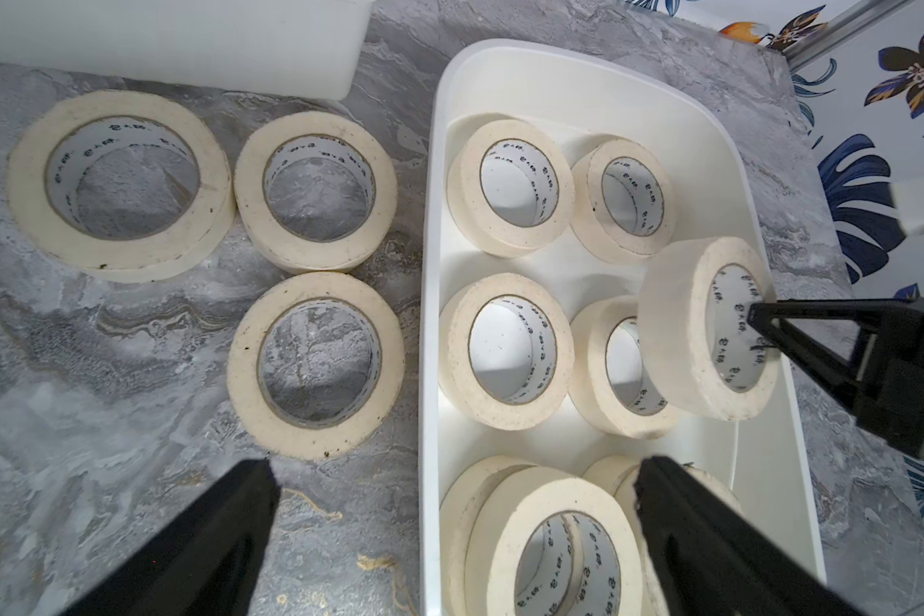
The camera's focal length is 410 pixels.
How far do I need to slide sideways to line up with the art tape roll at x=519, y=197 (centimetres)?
The left-right offset of the art tape roll at x=519, y=197 with respect to the end effector is 6.4 centimetres to the right.
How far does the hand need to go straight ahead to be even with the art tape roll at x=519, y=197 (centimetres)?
The along-axis distance from the fingertips to the art tape roll at x=519, y=197 works out to 32.3 centimetres.
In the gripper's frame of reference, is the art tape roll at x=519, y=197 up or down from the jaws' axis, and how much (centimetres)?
The up/down offset of the art tape roll at x=519, y=197 from the tool axis, in the gripper's own frame, is 4.7 centimetres down.
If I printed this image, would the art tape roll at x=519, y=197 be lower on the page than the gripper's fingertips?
No.
